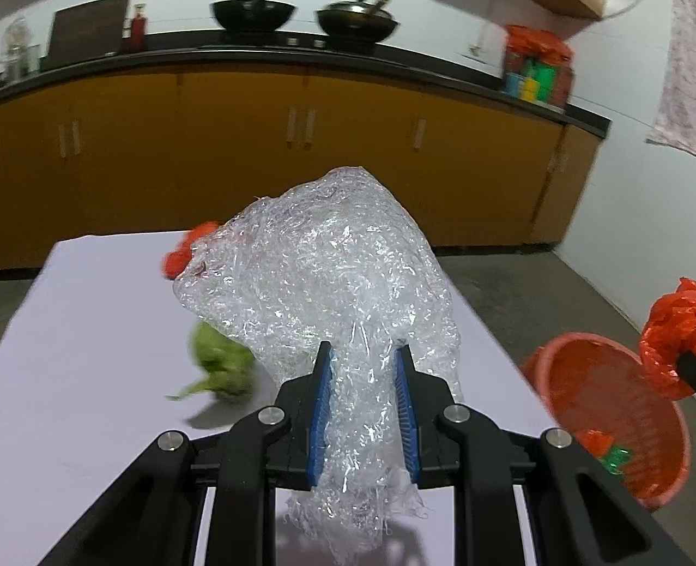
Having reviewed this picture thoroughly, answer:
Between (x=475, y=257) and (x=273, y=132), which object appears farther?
(x=475, y=257)

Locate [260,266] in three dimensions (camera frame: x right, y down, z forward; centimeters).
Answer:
(-3.7, -0.7, 14.1)

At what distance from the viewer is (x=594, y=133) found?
1.230m

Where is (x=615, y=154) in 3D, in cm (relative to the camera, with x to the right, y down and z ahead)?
(136.6, -64.8, 122.0)

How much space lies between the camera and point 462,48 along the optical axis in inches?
53.70

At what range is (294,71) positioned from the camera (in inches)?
32.56

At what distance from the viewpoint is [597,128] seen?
1.226 m

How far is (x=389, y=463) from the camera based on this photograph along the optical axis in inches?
3.94

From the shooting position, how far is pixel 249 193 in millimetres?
1028

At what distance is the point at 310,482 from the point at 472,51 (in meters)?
1.948

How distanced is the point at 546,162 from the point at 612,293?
2.559 ft

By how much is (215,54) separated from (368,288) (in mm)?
938

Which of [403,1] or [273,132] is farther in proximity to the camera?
[403,1]

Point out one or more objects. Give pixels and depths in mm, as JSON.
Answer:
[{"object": "white table", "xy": [93, 348], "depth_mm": 258}]

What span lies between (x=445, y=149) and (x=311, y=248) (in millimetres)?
1150

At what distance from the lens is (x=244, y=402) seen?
0.849 feet

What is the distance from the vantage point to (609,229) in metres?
1.340

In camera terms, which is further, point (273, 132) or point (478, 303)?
point (478, 303)
